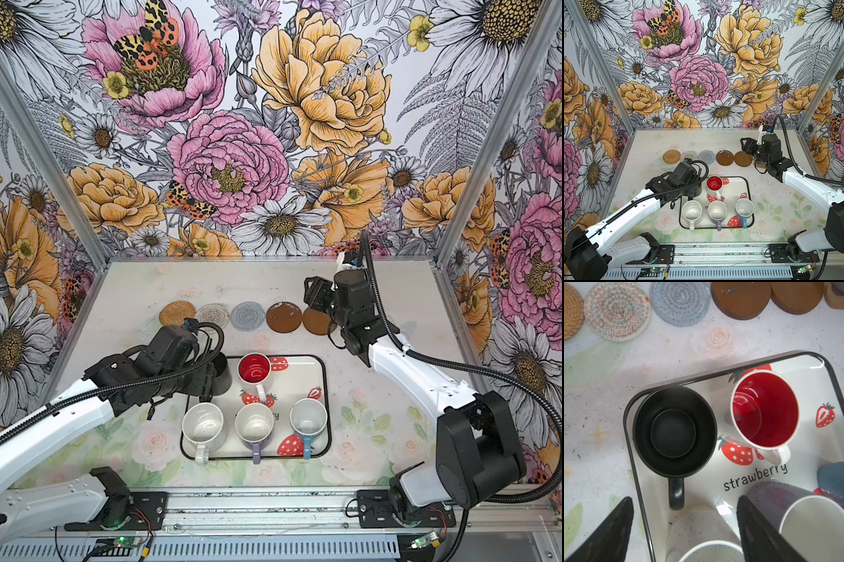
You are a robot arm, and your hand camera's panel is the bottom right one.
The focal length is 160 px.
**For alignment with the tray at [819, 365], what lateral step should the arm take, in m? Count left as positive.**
-0.235

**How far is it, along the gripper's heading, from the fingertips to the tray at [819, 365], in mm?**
217

